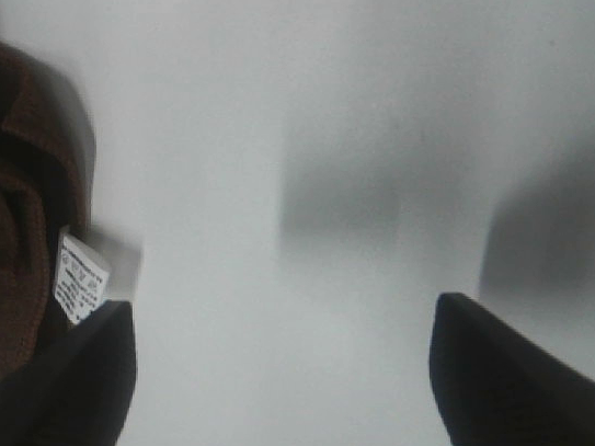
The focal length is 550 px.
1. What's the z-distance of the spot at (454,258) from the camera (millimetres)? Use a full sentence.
From where the picture was taken, the spot at (454,258) is about 147 mm away.
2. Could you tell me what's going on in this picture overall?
A mostly bare, pale grey surface fills the view, with soft shadows falling across it. Some dark brown fabric with a small white printed tag sits along the left edge. Dark gripper fingers poke in from the bottom.
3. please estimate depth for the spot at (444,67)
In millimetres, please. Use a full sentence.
The range from the camera to the spot at (444,67) is 134 mm.
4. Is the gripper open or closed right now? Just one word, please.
Open
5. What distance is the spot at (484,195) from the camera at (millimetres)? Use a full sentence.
Judging by eye, the spot at (484,195) is 139 mm from the camera.
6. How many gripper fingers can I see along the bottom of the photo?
There are two gripper fingers.
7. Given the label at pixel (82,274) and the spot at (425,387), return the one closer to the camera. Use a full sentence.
Looking at the label at pixel (82,274) and the spot at (425,387), the camera sits closer to the spot at (425,387).
